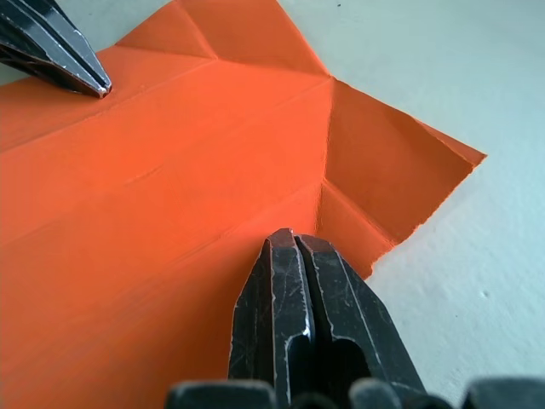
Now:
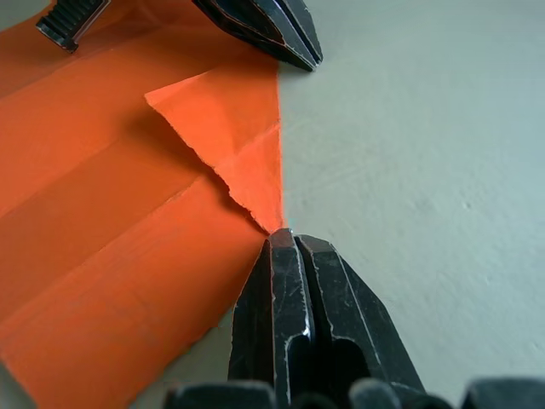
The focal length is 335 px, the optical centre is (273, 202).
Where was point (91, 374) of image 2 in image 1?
out of view
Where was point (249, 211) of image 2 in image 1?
hidden
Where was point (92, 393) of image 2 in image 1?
out of view
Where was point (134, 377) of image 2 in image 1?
out of view
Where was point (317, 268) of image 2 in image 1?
on the gripper
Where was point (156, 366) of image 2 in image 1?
out of view
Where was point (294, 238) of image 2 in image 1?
on the gripper
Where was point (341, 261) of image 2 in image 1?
on the gripper
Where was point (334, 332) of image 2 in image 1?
on the gripper
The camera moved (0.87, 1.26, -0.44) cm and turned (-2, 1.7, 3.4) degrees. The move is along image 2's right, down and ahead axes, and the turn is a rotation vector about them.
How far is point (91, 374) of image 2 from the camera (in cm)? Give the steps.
In image 1: out of view, so can't triangulate
Depth by eye ≈ 8.5 cm
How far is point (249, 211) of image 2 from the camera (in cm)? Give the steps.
In image 1: hidden, so can't triangulate
Depth by eye ≈ 10.9 cm
